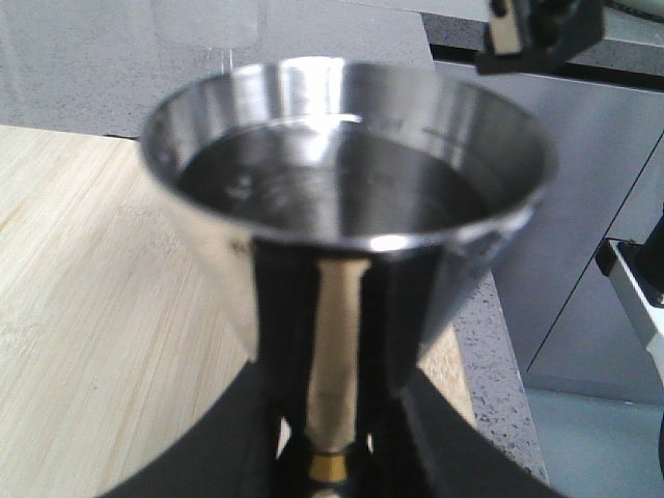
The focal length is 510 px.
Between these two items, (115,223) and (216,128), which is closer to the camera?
(216,128)

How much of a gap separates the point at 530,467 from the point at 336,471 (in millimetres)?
133

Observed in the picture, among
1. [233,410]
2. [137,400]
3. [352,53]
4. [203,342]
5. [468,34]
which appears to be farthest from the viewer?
[468,34]

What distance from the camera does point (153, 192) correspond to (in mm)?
270

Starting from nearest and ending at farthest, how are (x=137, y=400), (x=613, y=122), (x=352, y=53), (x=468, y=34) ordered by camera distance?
(x=137, y=400)
(x=352, y=53)
(x=468, y=34)
(x=613, y=122)

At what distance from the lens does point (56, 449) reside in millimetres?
160

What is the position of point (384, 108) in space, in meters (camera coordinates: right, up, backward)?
(0.010, 0.023, -0.097)

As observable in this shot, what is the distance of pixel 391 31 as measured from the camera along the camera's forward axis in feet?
2.01

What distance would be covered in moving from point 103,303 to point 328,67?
15.6 centimetres

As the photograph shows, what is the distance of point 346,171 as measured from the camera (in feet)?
0.31

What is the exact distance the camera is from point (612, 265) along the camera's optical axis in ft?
1.56

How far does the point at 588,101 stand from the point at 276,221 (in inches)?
30.55

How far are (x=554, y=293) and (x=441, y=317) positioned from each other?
100.5cm

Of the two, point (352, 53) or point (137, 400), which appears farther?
point (352, 53)

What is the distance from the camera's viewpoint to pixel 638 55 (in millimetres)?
695

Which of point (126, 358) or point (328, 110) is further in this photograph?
point (126, 358)

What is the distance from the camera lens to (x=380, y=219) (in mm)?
95

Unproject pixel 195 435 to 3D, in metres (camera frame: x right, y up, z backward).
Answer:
(-0.019, -0.029, -0.072)

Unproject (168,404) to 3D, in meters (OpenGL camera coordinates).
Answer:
(-0.056, -0.060, -0.177)

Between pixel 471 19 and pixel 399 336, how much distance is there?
719 mm

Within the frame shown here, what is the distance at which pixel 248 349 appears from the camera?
0.250 ft

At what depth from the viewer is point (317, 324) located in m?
0.06

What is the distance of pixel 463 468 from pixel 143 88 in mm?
408
